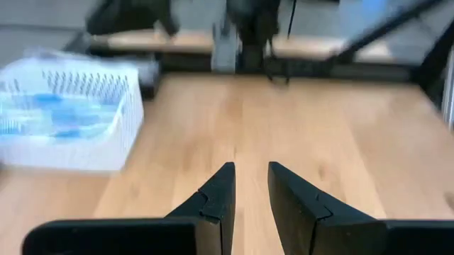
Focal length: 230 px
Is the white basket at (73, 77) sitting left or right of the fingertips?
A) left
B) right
A
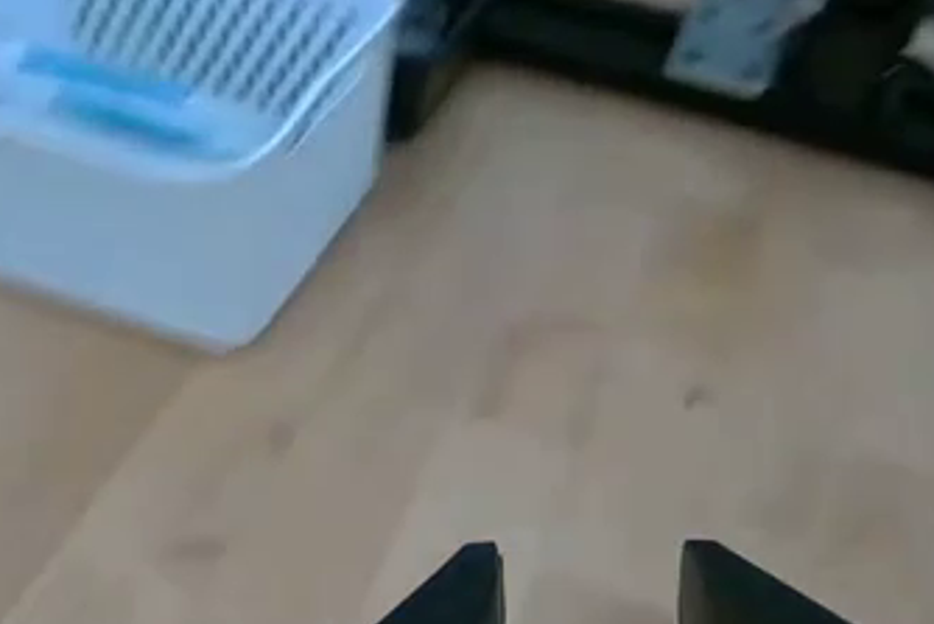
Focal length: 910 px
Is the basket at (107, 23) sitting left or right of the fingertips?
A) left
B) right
A
